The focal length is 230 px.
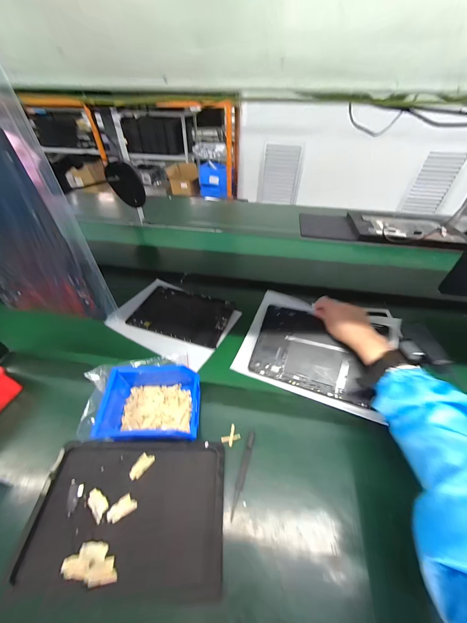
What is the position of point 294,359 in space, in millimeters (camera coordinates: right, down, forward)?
(121, 96, 455)

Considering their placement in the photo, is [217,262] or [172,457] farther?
[217,262]

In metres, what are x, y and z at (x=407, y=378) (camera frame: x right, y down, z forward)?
(0.236, 0.092, 0.311)

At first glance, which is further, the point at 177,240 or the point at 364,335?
the point at 177,240

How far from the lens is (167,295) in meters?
0.650

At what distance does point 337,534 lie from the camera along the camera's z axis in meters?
0.298

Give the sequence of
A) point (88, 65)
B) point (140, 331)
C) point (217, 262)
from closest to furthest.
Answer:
point (88, 65), point (140, 331), point (217, 262)

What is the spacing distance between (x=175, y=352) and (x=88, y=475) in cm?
23.4

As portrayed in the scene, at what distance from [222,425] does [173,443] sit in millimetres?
83

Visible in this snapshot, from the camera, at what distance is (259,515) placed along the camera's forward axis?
0.311 metres

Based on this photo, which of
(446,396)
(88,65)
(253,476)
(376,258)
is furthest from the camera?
(376,258)

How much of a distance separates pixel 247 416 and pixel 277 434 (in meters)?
0.057

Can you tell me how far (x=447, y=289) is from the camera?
578mm

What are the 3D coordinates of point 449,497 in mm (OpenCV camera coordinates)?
(207, 177, 219)

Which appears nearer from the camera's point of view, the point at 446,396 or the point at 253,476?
the point at 446,396

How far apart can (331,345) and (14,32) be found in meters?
0.503

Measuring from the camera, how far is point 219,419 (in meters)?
0.395

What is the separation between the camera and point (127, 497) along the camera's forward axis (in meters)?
0.318

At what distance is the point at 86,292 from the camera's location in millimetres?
311

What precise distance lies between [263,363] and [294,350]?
69 millimetres

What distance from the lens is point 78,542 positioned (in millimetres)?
287

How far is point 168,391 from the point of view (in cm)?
41.6

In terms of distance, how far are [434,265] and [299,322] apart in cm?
61.5
